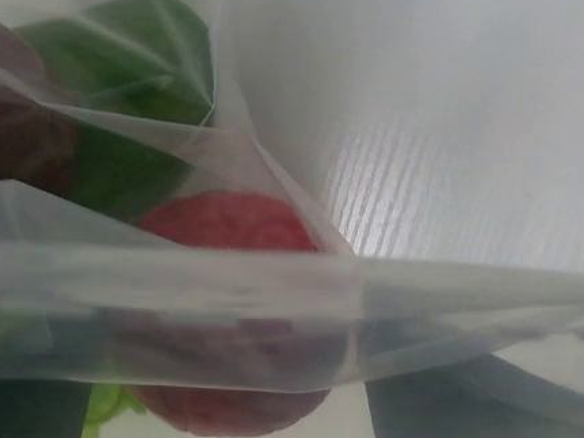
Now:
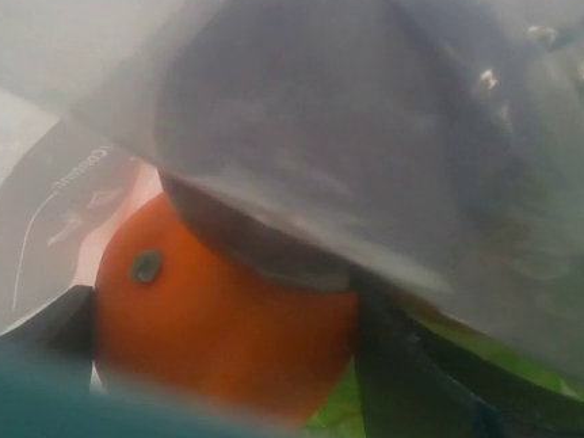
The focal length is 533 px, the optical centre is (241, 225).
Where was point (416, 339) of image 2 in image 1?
on the gripper
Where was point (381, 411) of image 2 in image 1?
on the gripper
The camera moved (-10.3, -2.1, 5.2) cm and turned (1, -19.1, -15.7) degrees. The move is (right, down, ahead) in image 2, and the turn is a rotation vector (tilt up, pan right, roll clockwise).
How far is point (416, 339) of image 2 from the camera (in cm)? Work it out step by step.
Match in image 1: it moves with the camera, so can't triangulate
Depth by eye ≈ 10.3 cm
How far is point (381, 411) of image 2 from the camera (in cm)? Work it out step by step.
Match in image 1: it moves with the camera, so can't triangulate
Depth by eye ≈ 11.7 cm
